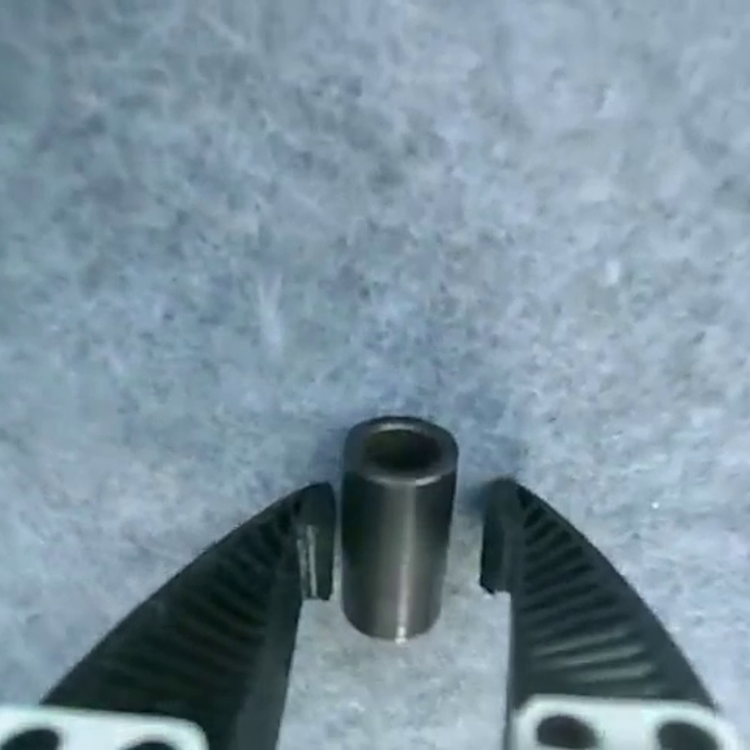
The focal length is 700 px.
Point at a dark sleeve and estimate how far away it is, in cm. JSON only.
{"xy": [397, 524], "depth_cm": 10.6}
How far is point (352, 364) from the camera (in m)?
0.11
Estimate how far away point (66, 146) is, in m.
0.10
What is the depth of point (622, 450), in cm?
11.5
